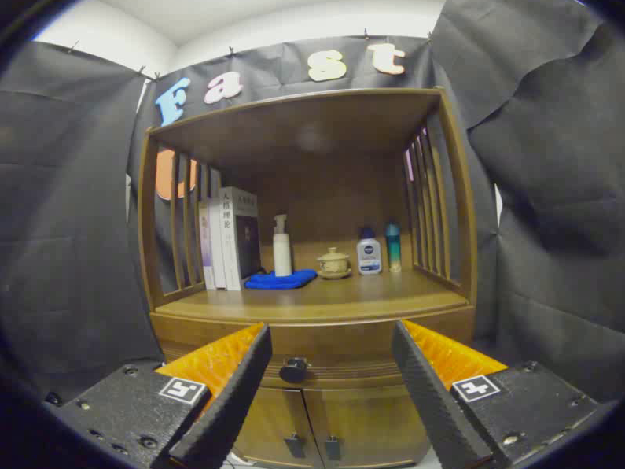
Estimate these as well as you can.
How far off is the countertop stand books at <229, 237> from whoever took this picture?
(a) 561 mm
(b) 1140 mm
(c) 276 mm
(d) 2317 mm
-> a
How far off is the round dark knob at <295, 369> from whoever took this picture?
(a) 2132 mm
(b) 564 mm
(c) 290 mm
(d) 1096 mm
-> c
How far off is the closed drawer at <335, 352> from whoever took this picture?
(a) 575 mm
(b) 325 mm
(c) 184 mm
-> b
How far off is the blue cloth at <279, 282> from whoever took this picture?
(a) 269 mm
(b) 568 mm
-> b
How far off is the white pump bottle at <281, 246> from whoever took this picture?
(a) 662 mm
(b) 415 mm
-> a
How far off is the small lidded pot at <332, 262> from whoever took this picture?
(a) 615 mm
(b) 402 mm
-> a
